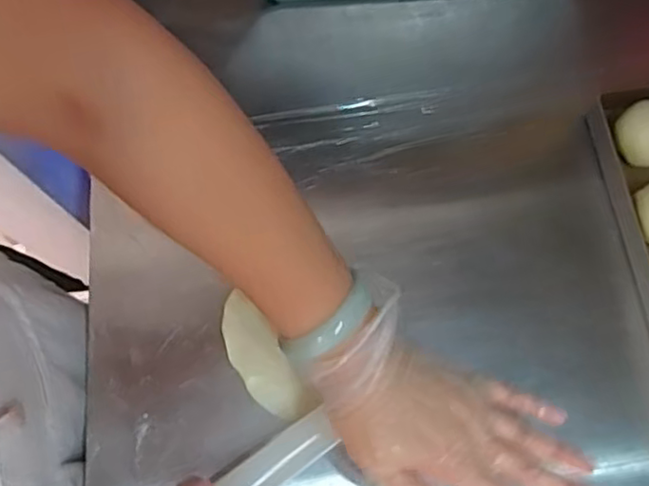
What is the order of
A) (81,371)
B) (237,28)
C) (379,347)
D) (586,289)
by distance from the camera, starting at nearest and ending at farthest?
(379,347), (81,371), (237,28), (586,289)

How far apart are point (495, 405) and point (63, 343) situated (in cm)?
30.6

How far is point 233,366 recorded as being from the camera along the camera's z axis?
45.6cm

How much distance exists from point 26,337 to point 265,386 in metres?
0.164

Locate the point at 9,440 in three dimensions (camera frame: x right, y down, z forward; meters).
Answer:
(-0.176, 0.110, 0.350)

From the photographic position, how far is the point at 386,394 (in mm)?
362

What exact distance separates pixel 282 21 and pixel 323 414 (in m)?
0.355

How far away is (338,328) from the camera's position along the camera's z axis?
32.6 cm

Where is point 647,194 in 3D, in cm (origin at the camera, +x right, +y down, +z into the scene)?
(23.8, -3.6, 46.8)

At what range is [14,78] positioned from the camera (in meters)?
0.201

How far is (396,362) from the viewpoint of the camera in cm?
36.6

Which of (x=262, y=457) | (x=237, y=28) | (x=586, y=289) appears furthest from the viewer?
(x=586, y=289)

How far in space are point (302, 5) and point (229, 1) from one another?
0.069 meters

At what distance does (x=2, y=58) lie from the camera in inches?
7.58

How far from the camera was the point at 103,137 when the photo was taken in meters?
0.235

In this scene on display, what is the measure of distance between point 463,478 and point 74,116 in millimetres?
279

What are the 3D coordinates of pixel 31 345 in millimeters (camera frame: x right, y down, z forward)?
(-195, 68, 419)

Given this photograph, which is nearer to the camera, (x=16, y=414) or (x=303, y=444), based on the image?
(x=16, y=414)

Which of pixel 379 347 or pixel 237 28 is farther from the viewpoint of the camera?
pixel 237 28

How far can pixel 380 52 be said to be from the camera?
635mm

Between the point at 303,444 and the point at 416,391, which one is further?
the point at 303,444

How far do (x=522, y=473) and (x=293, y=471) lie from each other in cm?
14.2

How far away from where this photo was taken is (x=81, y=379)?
473mm
